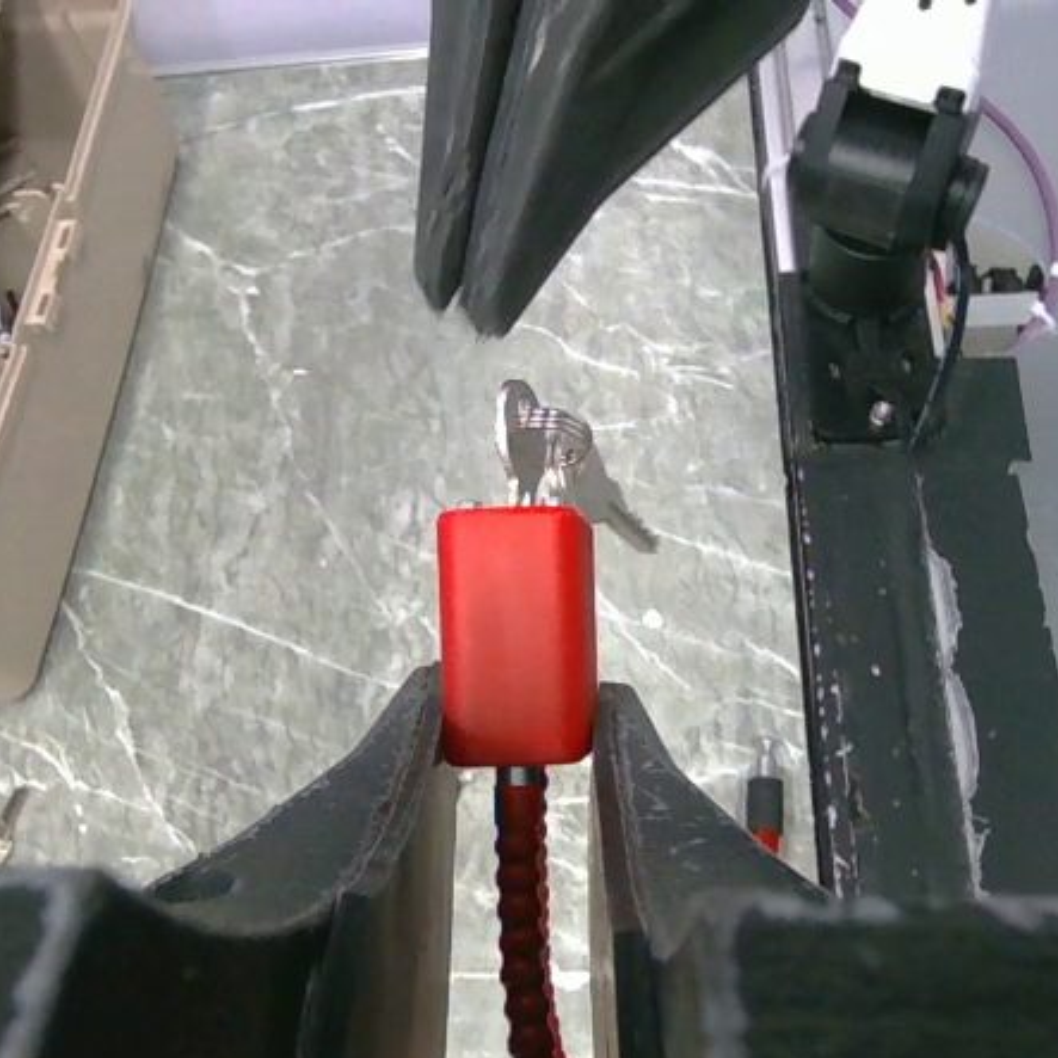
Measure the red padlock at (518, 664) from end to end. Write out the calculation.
Physical span ≈ 3.0 cm
Opposite edges: (515, 507), (521, 765)
Span in pixels = √((521 - 515)² + (765 - 507)²) = 258 px
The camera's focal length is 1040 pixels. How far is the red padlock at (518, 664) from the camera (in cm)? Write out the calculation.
Distance from the camera = focal length × physical span / span in pixels = 1040 × 3.0 / 258 = 12.1 cm
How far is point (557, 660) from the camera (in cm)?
11.9
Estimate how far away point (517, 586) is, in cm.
12.0
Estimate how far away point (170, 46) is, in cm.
76.9
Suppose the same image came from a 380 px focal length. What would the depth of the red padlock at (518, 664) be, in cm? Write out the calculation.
Distance from the camera = focal length × physical span / span in pixels = 380 × 3.0 / 258 = 4.4 cm
